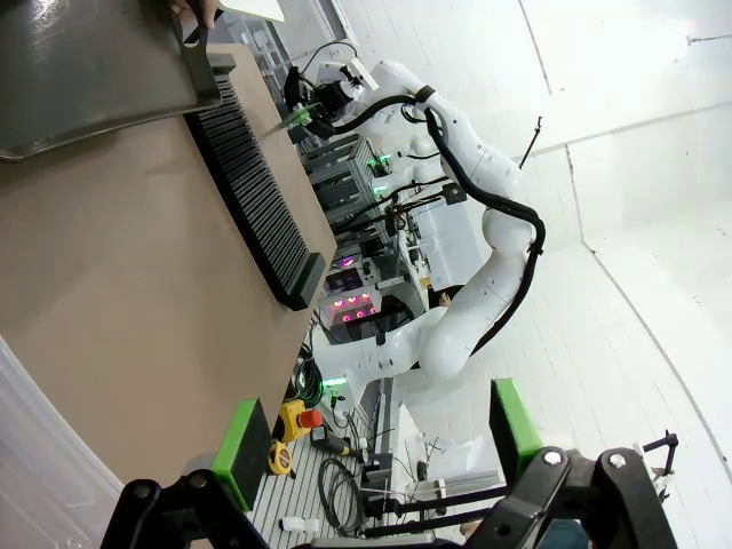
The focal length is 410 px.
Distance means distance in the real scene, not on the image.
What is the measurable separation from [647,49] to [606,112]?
2.999 ft

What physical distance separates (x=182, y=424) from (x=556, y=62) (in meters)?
4.39

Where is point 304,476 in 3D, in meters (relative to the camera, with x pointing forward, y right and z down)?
(0.875, -0.139, 0.449)

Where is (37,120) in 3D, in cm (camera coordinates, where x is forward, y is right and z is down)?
(28.8, -31.7, -15.5)

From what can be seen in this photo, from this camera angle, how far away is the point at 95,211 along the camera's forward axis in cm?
37.4

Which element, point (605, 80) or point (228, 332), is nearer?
point (228, 332)

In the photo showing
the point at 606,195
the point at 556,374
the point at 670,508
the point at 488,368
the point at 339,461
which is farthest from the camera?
the point at 606,195

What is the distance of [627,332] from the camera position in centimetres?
323.4

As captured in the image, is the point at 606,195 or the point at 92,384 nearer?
the point at 92,384

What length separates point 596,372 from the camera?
3.09m

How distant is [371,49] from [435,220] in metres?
2.09

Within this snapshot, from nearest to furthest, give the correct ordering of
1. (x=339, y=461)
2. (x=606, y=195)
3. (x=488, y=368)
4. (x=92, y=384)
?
(x=92, y=384) < (x=339, y=461) < (x=488, y=368) < (x=606, y=195)

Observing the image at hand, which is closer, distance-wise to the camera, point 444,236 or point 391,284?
point 444,236

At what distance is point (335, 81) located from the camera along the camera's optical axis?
755 mm

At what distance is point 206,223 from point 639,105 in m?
4.71

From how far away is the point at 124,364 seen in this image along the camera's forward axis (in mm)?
366

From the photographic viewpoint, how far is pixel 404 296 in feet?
10.05

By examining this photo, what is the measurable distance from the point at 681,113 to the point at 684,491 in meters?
3.92

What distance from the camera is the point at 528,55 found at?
3465 mm

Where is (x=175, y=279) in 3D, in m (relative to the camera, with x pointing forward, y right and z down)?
(0.481, -0.237, -0.001)

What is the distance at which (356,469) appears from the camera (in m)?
1.15

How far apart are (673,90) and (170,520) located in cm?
521.6

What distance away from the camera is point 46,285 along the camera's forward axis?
0.968 feet
